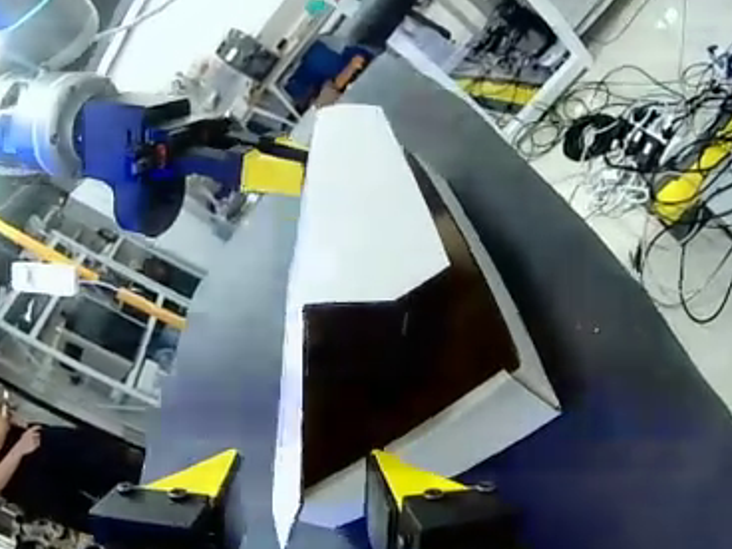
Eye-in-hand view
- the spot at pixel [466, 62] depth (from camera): 202 centimeters
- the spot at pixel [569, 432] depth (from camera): 13 centimeters
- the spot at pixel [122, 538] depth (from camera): 6 centimeters
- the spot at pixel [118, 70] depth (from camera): 399 centimeters
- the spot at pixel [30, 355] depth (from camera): 260 centimeters
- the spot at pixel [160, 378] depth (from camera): 295 centimeters
